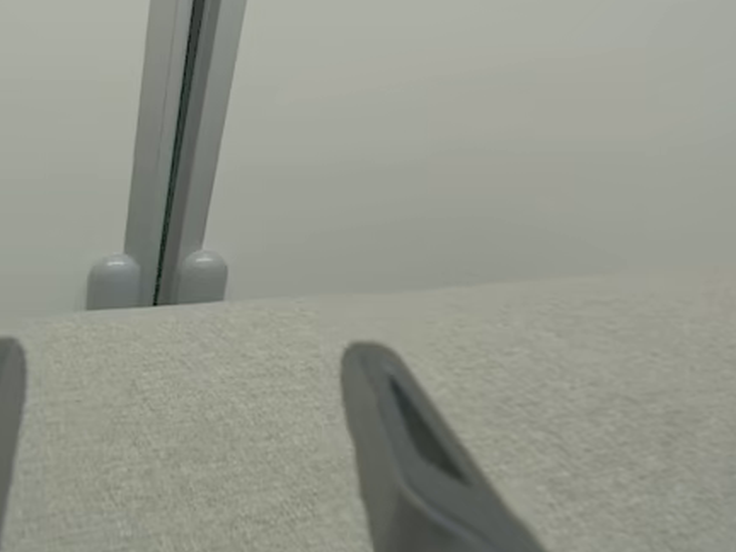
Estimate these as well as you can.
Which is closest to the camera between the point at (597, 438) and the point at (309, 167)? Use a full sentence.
In the depth comparison of the point at (597, 438) and the point at (309, 167), the closer one is the point at (597, 438).

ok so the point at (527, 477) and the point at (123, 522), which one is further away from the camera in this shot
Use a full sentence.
Of the point at (527, 477) and the point at (123, 522), the more remote from the camera is the point at (527, 477).

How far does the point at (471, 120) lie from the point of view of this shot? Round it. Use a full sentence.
The z-distance from the camera to the point at (471, 120) is 70 cm.

